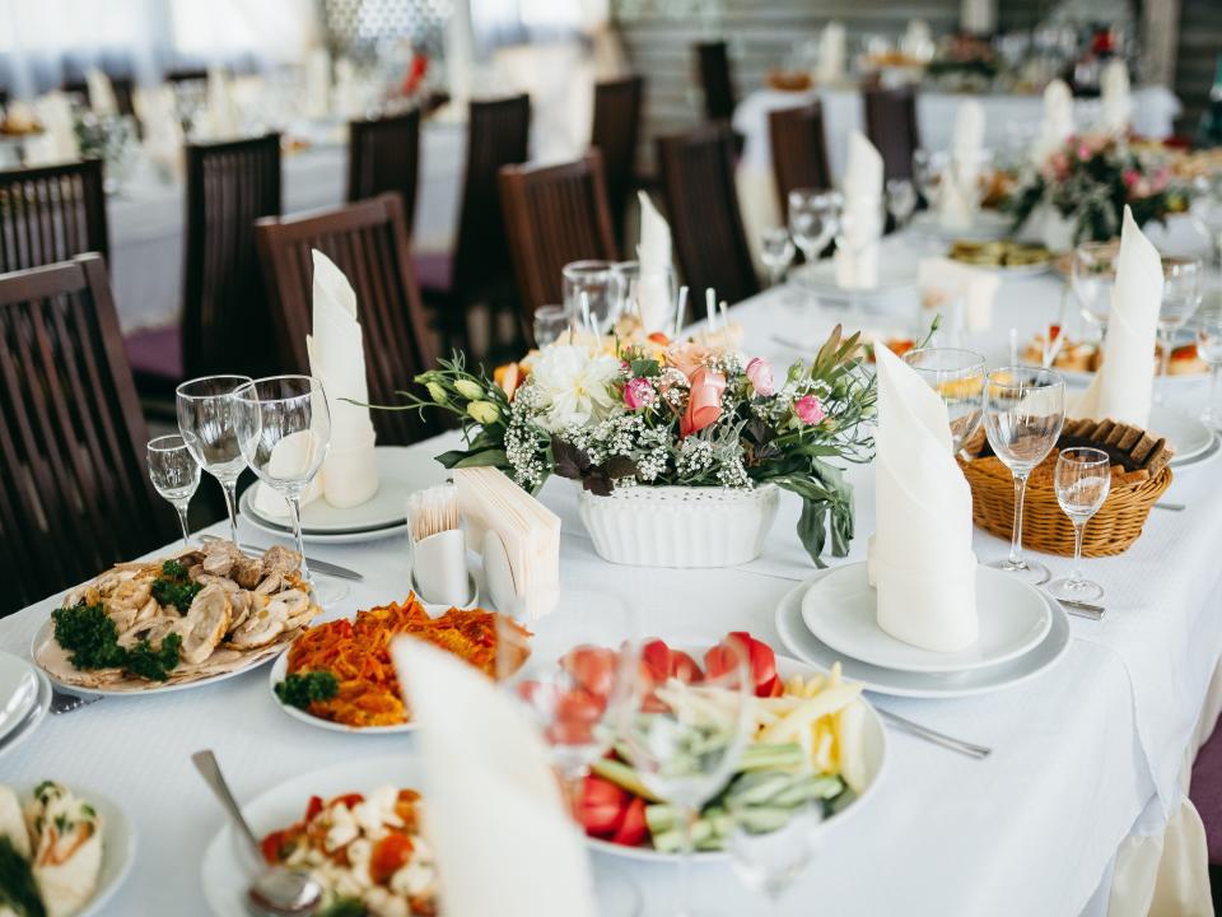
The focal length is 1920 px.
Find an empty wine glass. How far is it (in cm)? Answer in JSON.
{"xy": [1022, 440], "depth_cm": 169.2}
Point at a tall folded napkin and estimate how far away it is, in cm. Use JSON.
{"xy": [920, 516], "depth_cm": 154.8}
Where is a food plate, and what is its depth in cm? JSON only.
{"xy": [838, 818], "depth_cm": 132.3}
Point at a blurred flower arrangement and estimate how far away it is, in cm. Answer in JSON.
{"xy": [667, 418], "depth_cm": 170.9}
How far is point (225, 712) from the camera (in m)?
1.531
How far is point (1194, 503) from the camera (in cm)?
184.6
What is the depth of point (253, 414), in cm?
164.3
